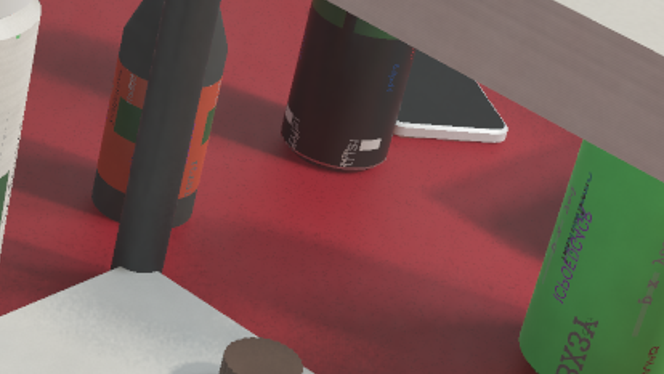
the point at [218, 68] depth (from camera) = 76.0 cm
straight-line distance the point at [388, 52] to the point at [218, 68] = 10.6 cm
measured depth of the point at [26, 231] = 76.3 cm
depth to the point at [498, 76] = 23.1 cm
front-most of the point at [419, 193], the point at [146, 297] = the point at [146, 297]
depth at the point at [557, 239] = 72.9 cm
